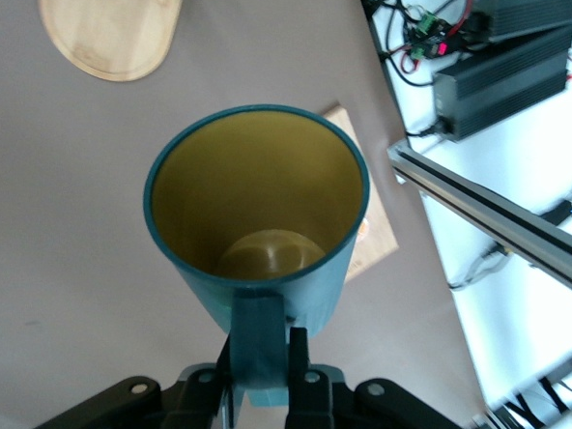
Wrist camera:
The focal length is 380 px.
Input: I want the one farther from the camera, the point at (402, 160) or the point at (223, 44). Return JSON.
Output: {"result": "point at (402, 160)"}
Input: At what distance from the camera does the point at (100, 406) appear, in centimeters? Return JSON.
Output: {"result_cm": 10.1}
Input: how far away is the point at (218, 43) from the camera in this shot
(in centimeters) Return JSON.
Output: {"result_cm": 49.7}
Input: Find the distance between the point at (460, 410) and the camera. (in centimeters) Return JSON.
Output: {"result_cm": 127.1}
